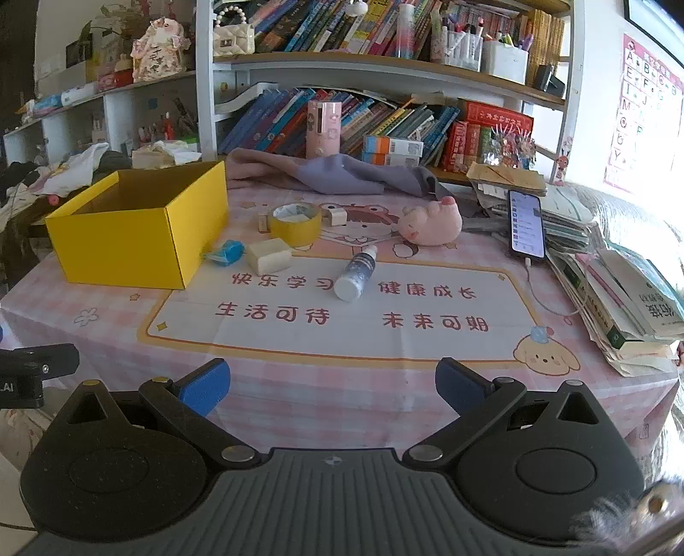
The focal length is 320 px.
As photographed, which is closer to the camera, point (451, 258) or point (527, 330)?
point (527, 330)

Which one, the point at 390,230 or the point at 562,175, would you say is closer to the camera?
the point at 390,230

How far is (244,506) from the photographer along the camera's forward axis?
4.1 cm

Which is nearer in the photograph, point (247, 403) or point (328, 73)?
point (247, 403)

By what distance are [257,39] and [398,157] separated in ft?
1.603

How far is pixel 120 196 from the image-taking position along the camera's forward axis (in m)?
0.509

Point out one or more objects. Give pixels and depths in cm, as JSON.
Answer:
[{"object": "white spray bottle", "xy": [357, 274], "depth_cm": 38.4}, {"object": "yellow tape roll", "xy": [296, 223], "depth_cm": 47.2}]

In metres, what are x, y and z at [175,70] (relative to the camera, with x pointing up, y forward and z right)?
(0.559, 0.616, -0.408)

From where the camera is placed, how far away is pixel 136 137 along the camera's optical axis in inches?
35.35

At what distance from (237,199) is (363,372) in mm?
497

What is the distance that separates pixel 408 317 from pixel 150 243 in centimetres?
32.7

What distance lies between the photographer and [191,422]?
6.5cm

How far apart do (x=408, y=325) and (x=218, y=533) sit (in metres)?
0.343

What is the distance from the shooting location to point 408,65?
60.4cm

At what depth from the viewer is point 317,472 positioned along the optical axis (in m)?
0.051

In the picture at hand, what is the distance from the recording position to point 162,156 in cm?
59.1

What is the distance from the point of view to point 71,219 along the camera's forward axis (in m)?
0.325

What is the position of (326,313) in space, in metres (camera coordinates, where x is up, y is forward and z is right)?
(-0.033, 0.372, -0.007)
